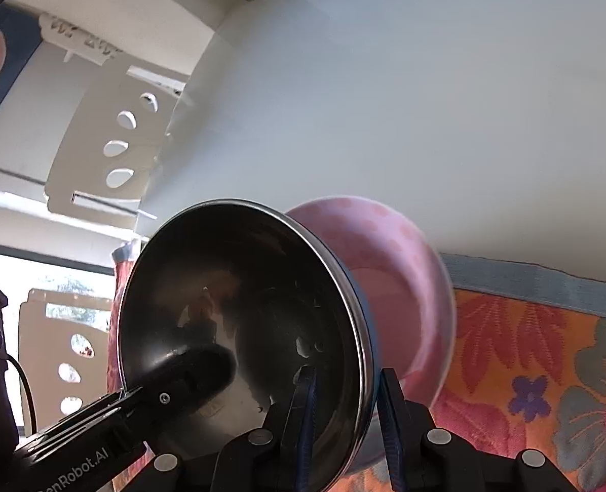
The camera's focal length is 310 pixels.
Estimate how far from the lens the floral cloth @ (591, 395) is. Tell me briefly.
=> Somewhere near 9.9cm.
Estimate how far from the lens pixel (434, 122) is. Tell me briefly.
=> Somewhere near 22.3cm.
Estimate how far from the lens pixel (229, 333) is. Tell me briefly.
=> Somewhere near 15.8cm.
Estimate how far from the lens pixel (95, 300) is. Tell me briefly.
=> Somewhere near 48.0cm.
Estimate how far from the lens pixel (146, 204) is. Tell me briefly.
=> Somewhere near 49.8cm.
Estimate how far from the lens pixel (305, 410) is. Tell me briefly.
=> Somewhere near 8.5cm.
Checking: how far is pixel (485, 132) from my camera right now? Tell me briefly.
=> The camera is 19.4cm from pixel (485, 132).
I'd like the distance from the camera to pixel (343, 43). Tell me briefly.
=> Maybe 33.6cm.
